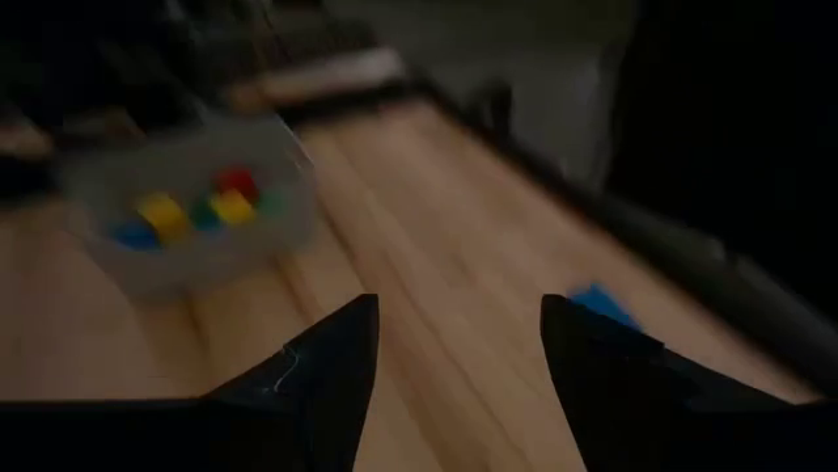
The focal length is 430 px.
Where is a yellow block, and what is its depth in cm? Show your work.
Location: (231, 205)
Edge pixels: (219, 217), (245, 198)
Size in pixels = √((245 − 219)² + (217 − 198)²) = 32 px
Physical size ≈ 3.1 cm
Distance from the camera = focal length × physical size ÷ size in pixels = 430 × 3.1 ÷ 32 = 41.7 cm
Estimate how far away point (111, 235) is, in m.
0.390
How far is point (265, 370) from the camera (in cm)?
6.7
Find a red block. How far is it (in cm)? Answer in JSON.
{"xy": [233, 178], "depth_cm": 44.6}
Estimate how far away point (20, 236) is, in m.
0.426
